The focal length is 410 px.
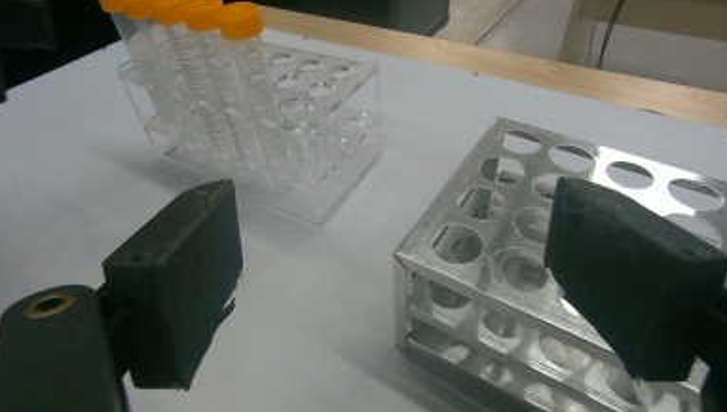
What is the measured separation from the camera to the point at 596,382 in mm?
139

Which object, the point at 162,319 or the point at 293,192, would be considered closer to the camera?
the point at 162,319

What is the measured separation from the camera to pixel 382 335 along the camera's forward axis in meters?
0.206

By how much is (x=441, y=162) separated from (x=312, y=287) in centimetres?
13.5

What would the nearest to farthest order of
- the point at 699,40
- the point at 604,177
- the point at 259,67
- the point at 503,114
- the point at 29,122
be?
the point at 604,177
the point at 259,67
the point at 503,114
the point at 29,122
the point at 699,40

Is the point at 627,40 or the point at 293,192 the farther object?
the point at 627,40

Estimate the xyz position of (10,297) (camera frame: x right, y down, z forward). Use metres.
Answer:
(-0.200, 0.052, 0.232)

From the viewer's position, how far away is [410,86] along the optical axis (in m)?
0.378

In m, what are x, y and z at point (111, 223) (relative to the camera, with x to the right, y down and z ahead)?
(-0.167, 0.011, 0.271)

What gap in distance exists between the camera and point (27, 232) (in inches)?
10.57

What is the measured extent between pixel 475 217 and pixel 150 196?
230mm

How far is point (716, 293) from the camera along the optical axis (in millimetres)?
67

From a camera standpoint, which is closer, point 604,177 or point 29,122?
point 604,177

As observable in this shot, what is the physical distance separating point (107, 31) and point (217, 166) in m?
0.656

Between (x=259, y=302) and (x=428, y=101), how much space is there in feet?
0.741

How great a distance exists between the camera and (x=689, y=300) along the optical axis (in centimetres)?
6.7

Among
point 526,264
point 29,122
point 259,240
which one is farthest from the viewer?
point 29,122

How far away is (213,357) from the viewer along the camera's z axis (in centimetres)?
20.1

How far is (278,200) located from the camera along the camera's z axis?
28.0cm

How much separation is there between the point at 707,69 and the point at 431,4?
119.0 cm

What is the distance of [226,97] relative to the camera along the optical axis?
242 millimetres

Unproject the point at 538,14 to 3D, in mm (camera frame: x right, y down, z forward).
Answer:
(953, -1047, 2238)

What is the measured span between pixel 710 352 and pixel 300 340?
0.170m
